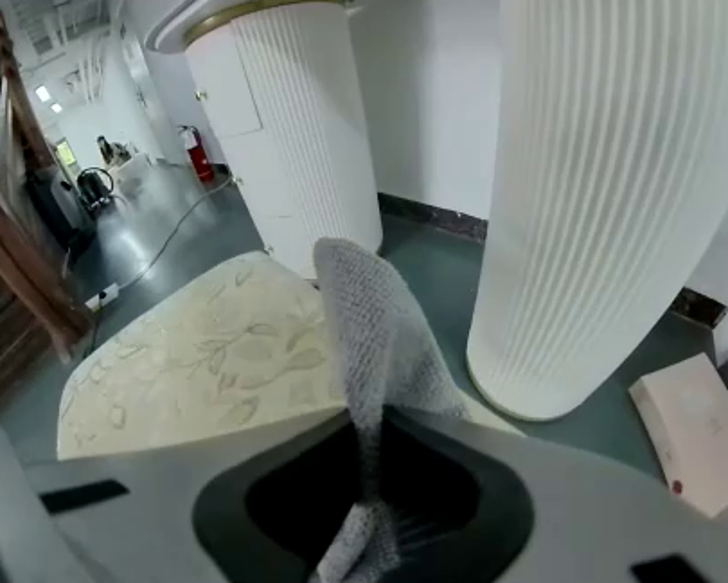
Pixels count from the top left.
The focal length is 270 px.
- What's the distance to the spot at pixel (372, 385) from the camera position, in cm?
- Roughly 9.9 cm from the viewpoint.
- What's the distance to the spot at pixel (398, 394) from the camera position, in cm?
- Roughly 10.9 cm from the viewpoint.
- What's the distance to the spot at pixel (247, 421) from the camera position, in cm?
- Roughly 12.9 cm from the viewpoint.
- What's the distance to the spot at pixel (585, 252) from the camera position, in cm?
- Roughly 21.6 cm from the viewpoint.
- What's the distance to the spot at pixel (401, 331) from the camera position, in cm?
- Roughly 10.8 cm from the viewpoint.
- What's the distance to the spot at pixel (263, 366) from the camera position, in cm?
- Roughly 15.3 cm from the viewpoint.
